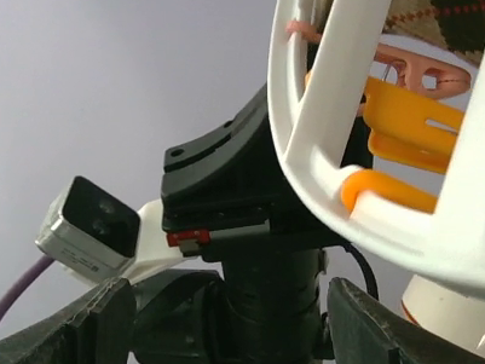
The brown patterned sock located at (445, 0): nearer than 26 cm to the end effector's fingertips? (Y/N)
Y.

